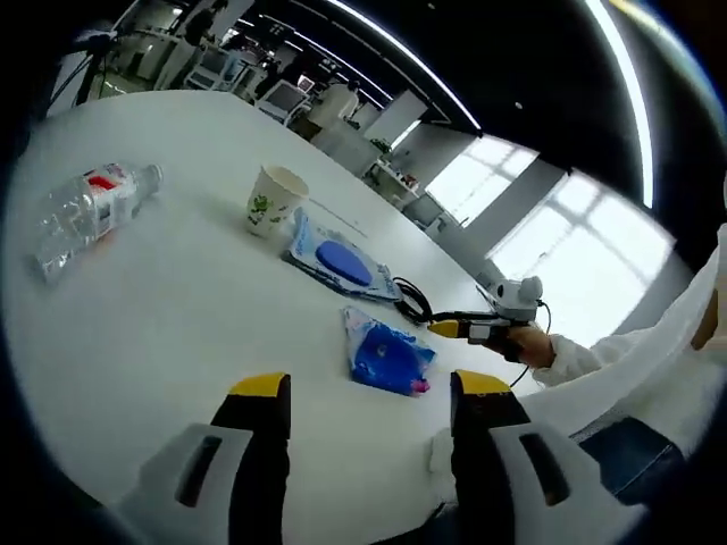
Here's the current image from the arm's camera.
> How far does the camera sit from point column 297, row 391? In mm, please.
It's roughly 181 millimeters from the lens.
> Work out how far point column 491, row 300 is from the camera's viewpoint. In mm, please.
It's roughly 1432 millimeters from the lens.
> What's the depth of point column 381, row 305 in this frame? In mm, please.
I'd estimate 394 millimeters.
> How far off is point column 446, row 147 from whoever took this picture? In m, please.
Approximately 4.625 meters.
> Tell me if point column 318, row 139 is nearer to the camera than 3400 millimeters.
Yes
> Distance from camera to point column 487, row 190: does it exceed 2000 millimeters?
Yes
